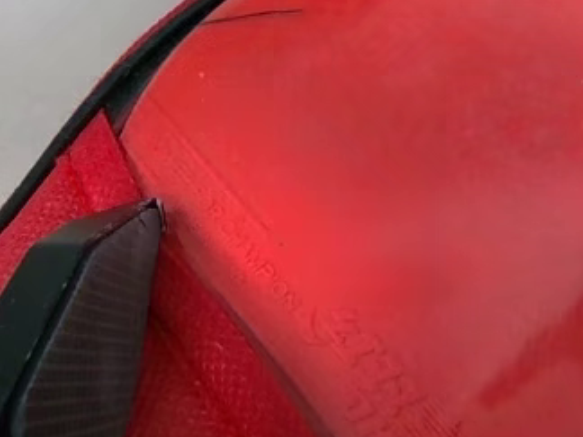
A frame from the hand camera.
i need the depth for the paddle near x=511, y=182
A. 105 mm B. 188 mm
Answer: A
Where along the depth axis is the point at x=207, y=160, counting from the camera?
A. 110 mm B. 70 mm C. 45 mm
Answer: A
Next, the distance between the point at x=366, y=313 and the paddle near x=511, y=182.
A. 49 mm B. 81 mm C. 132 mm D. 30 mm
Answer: D
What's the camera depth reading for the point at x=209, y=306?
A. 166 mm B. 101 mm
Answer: B
